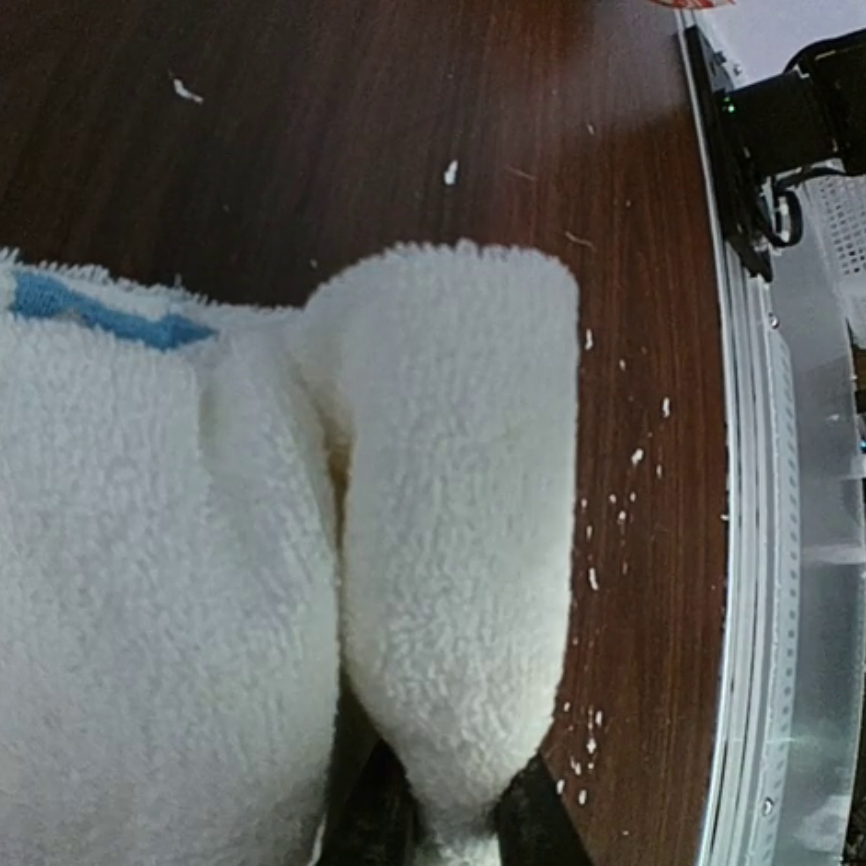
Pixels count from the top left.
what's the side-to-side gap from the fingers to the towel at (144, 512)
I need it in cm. The side offset from the fingertips to the towel at (144, 512) works out to 3.5 cm left.
